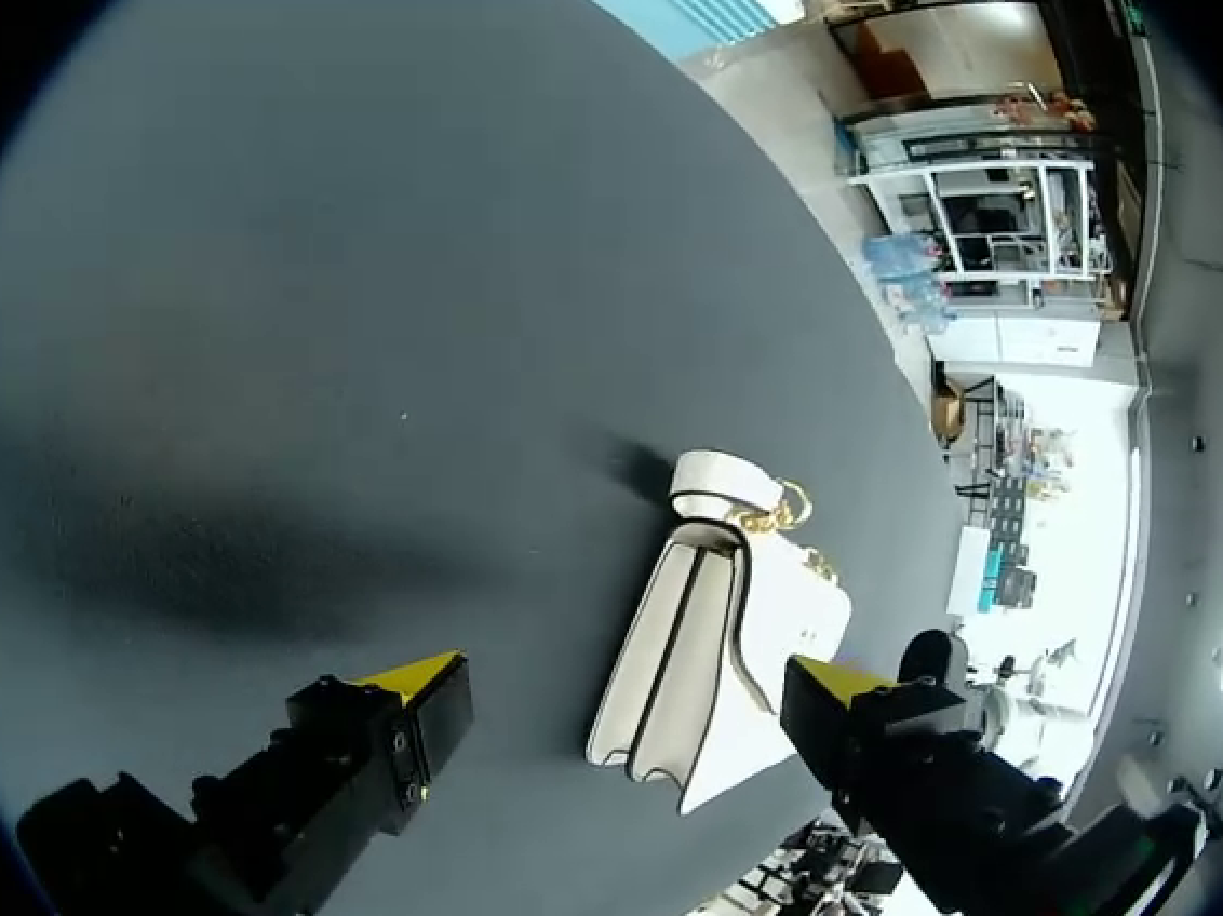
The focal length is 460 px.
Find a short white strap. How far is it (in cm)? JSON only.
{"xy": [714, 482], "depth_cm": 19.5}
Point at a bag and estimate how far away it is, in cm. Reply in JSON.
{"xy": [737, 597], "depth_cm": 20.1}
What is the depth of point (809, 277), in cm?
32.7
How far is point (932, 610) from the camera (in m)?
0.922
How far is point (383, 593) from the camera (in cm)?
14.6
